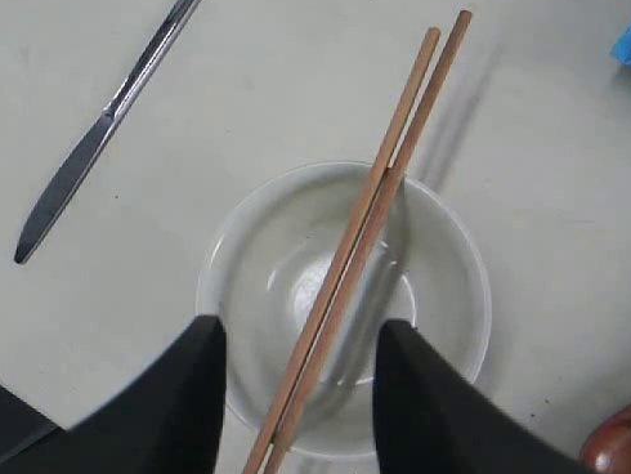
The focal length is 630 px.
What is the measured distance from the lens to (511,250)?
32.5 centimetres

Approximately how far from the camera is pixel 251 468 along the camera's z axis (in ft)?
0.839

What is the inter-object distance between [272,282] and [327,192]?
56 millimetres

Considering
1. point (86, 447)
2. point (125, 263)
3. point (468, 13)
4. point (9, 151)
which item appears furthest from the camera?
point (9, 151)

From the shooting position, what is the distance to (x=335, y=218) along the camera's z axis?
1.060 ft

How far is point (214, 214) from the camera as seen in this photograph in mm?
354

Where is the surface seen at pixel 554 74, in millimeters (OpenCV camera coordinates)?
(127, -87, 344)

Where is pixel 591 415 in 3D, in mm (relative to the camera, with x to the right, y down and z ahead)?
(125, 80, 301)

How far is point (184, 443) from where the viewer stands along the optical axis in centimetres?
8.3

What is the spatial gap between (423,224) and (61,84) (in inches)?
9.74

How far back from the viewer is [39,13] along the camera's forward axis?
0.408 m

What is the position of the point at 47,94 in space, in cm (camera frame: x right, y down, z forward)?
(-16.9, -9.0, 39.1)

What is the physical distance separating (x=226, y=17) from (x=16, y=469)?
1.173 feet

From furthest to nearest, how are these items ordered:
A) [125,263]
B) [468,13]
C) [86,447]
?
[125,263], [468,13], [86,447]

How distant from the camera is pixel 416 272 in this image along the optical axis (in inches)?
12.61

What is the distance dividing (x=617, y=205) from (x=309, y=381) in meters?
0.178

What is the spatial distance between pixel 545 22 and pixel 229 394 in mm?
258

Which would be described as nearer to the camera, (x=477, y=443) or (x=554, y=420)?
(x=477, y=443)

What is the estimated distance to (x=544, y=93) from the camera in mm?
342

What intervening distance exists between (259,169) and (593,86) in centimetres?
18.2

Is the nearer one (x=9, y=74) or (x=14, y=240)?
(x=14, y=240)

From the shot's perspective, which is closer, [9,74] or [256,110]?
[256,110]

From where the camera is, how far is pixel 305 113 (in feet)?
1.182
